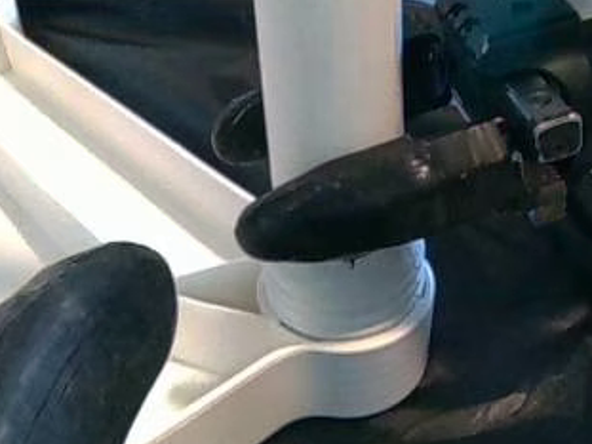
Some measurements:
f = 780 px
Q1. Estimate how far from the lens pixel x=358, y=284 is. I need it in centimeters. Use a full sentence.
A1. From the viewpoint of this photo, pixel x=358, y=284 is 21.2 centimeters away.

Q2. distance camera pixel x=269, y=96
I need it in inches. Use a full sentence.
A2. The distance from the camera to pixel x=269, y=96 is 7.7 inches.

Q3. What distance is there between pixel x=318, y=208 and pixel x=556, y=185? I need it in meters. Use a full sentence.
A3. Pixel x=318, y=208 and pixel x=556, y=185 are 0.062 meters apart.

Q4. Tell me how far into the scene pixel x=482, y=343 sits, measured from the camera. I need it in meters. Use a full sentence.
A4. Pixel x=482, y=343 has a depth from the camera of 0.247 meters.

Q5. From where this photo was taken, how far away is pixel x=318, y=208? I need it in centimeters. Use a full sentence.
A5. Looking through the camera, pixel x=318, y=208 is about 18.7 centimeters away.

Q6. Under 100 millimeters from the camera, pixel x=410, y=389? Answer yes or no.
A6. No

